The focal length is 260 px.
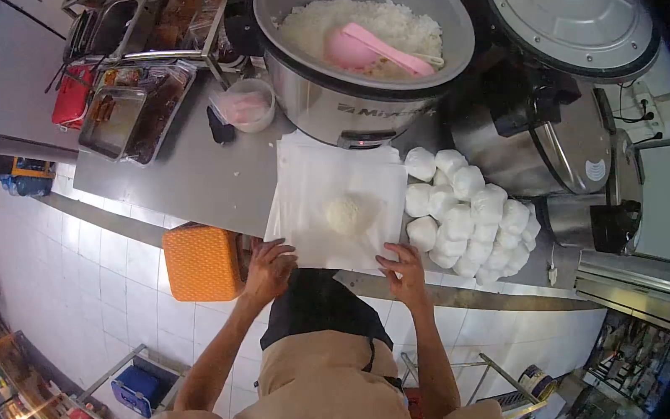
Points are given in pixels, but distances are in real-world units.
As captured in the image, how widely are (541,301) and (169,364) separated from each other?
321.4 centimetres

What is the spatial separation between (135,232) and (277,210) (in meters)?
1.219

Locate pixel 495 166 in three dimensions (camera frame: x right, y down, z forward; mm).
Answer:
(386, -104, 524)

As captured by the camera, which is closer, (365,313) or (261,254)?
(261,254)

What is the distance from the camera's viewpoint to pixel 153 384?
1.089 m

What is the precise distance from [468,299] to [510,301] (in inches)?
20.76

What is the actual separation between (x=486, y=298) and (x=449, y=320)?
1.068 feet

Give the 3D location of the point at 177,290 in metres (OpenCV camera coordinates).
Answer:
(-0.578, 0.298, 0.787)

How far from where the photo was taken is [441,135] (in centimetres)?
59.9

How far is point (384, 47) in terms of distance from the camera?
34.9 centimetres

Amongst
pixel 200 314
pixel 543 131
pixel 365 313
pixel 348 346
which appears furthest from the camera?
pixel 200 314

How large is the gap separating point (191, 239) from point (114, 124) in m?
0.483

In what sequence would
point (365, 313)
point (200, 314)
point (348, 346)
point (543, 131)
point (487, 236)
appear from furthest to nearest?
point (200, 314)
point (365, 313)
point (487, 236)
point (348, 346)
point (543, 131)

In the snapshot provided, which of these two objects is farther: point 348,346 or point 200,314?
point 200,314

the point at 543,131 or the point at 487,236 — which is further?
the point at 487,236

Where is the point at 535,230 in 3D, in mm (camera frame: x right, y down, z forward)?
(598, 56, 589)

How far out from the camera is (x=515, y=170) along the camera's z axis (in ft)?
1.702

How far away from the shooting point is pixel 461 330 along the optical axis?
147.6 cm

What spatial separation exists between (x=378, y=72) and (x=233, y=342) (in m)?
0.556

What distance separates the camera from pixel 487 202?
0.466 meters

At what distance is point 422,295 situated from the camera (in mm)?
495

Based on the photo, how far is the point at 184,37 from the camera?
1.555 ft

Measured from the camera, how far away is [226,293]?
82.1 centimetres
